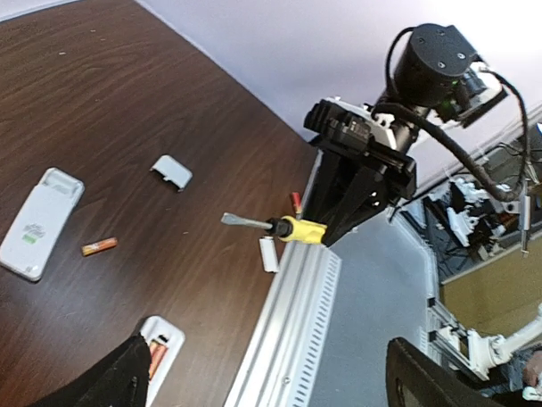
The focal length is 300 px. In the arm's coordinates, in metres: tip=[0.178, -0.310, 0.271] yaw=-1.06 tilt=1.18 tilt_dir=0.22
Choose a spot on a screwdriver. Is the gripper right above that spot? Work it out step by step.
Screwdriver: at (287, 228)
Spot straight below the gripper: (127, 373)
Error right in the image ~ 0.057 m
Error up in the image ~ 0.107 m
Image right, in the arm's axes = (cos(yaw), sin(yaw)) = (cos(-1.06), sin(-1.06)) = (0.489, -0.872)
Image up, in the arm's axes = (-sin(yaw), cos(yaw)) = (0.872, 0.489)
Move = error right * image right + error up * image up = 0.057 * (0.489, -0.872) + 0.107 * (0.872, 0.489) = (0.121, 0.003) m
Goal = tip + move = (0.178, -0.310) + (0.121, 0.003) = (0.299, -0.307) m
Distance to move = sqrt(0.121**2 + 0.003**2) = 0.121 m
Lined up (within 0.02 m)? 0.121 >= 0.02, so no
